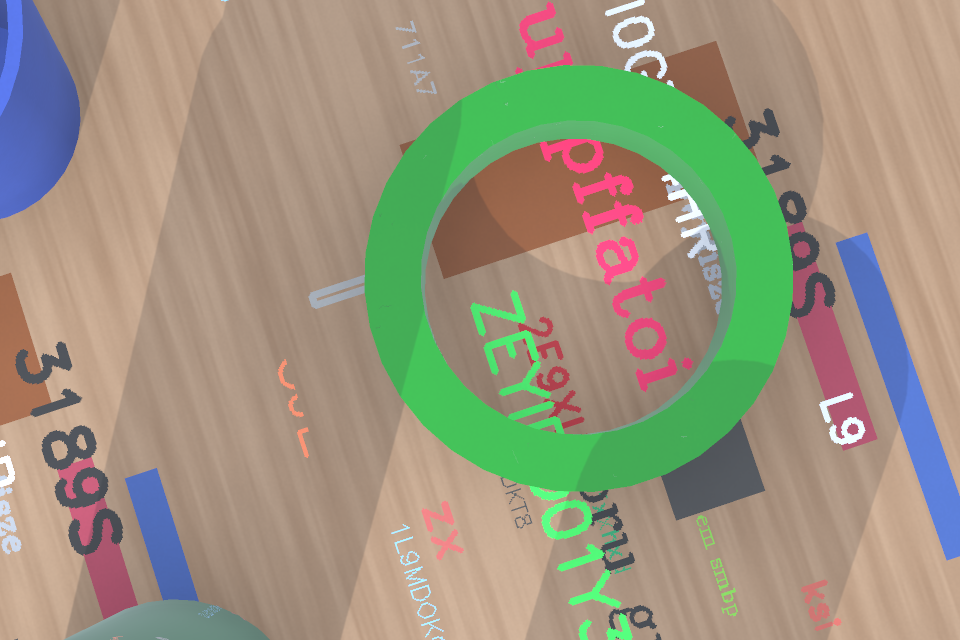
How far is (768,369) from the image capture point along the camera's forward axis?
0.378 meters

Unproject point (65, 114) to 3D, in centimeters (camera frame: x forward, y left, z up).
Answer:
(38.2, 10.0, 5.0)

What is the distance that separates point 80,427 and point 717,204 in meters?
0.170

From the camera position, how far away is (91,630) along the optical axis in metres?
0.338

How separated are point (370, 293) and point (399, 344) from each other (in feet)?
0.046

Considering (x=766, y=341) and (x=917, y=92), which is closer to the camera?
(x=766, y=341)

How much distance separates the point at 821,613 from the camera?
39.8 centimetres

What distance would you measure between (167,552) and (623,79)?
0.539ft

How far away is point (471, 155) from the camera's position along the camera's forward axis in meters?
0.382

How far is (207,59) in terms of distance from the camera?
1.340 feet

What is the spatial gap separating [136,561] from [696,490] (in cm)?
14.3

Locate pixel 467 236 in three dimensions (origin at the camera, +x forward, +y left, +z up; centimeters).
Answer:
(40.5, 0.3, 2.1)

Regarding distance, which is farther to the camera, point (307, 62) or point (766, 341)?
point (307, 62)

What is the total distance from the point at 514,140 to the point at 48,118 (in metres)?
0.112

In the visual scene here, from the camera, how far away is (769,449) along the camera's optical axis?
0.401 meters

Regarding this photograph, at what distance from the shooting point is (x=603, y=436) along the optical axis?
377 millimetres

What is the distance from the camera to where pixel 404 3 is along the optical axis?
1.342 ft

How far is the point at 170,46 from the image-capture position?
40.9 centimetres

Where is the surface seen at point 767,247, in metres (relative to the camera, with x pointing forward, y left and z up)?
(0.380, -0.069, 0.017)

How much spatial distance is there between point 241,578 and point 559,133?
13.8cm
